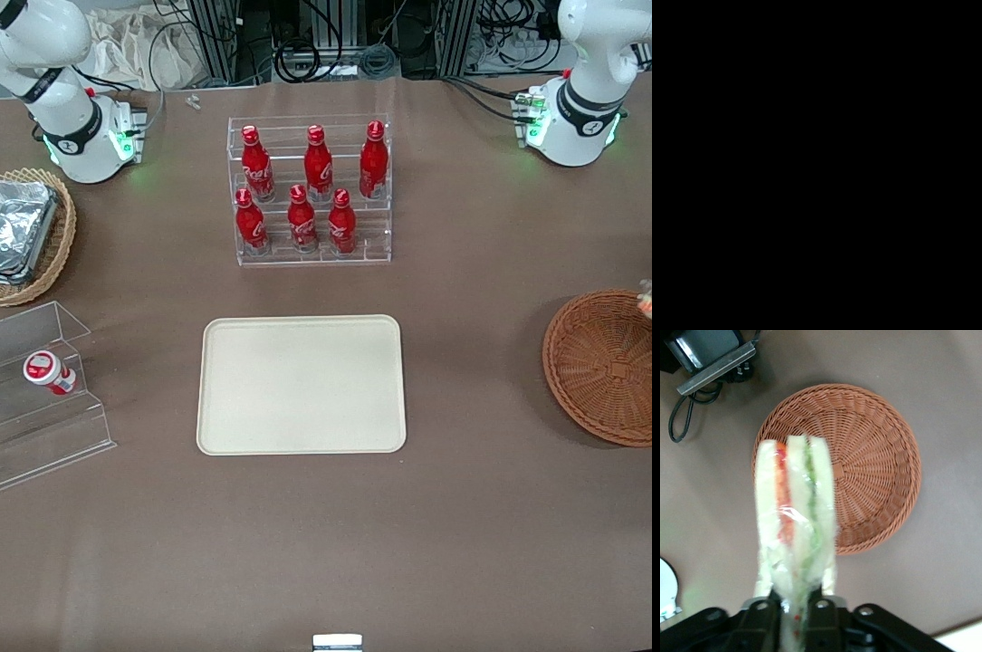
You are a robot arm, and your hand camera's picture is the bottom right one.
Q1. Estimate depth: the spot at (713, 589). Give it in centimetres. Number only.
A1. 63.6

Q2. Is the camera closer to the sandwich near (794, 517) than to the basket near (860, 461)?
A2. Yes.

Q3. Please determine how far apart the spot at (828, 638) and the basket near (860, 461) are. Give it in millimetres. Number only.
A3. 410

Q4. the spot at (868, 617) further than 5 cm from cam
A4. Yes.

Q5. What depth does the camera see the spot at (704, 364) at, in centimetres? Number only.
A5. 46.5

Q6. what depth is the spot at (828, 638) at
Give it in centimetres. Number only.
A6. 8.7

